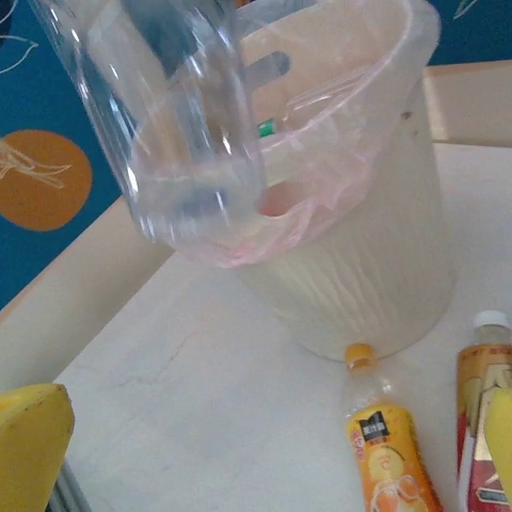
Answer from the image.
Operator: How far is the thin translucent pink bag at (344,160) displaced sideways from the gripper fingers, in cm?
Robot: Right by 4.2 cm
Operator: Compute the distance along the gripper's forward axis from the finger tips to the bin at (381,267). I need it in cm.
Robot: Approximately 24.6 cm
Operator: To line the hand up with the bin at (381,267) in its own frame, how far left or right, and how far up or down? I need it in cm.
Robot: Right by 8.9 cm, then down by 9.6 cm
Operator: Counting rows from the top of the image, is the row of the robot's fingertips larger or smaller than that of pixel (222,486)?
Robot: Smaller
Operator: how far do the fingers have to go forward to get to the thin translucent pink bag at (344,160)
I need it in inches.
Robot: Approximately 7.6 in
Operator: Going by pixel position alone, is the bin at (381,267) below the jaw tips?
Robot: No
